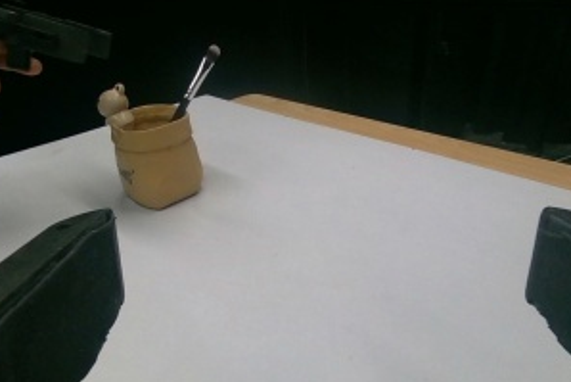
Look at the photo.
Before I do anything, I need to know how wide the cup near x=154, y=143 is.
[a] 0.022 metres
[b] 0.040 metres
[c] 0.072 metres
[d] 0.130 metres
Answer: [c]
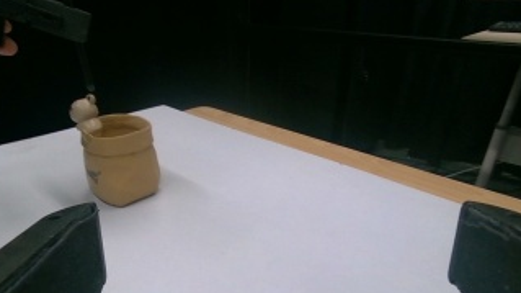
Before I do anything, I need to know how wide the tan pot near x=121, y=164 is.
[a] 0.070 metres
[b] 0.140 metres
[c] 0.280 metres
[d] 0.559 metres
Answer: [a]
